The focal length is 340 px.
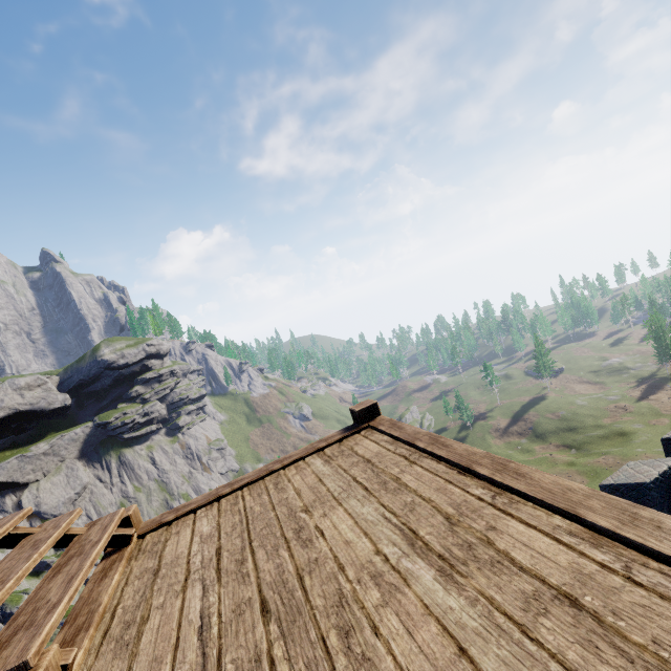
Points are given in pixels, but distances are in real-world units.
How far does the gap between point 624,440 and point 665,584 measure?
3007 inches

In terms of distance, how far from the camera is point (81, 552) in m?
2.68

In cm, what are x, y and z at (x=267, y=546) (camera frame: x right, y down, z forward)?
(-50, 158, 250)

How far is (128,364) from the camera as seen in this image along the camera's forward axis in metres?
73.8

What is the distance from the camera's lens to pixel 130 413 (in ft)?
237

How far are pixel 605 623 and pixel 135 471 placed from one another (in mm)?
84269

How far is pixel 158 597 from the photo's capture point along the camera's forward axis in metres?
2.36

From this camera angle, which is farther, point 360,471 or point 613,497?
point 360,471

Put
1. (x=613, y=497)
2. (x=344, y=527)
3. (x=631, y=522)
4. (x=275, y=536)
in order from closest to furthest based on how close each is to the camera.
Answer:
(x=631, y=522) < (x=613, y=497) < (x=344, y=527) < (x=275, y=536)

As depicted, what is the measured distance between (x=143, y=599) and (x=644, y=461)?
454 inches

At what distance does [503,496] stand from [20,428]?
87.4 m

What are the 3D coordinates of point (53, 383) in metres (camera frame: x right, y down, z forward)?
(-59.00, 10.00, 70.31)

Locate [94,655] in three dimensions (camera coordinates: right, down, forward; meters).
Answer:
(-1.46, 1.95, 2.04)

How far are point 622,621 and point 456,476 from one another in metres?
1.30

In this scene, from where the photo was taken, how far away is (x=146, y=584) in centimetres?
256

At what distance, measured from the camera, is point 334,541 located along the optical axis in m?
2.30

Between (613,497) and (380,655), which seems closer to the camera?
(380,655)

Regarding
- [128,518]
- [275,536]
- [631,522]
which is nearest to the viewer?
[631,522]

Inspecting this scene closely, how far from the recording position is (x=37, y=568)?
48.6 m

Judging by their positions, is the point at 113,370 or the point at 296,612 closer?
the point at 296,612

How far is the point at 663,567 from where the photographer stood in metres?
1.42

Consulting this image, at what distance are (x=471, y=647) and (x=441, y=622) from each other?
0.17 meters

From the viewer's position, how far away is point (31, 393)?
63.7m
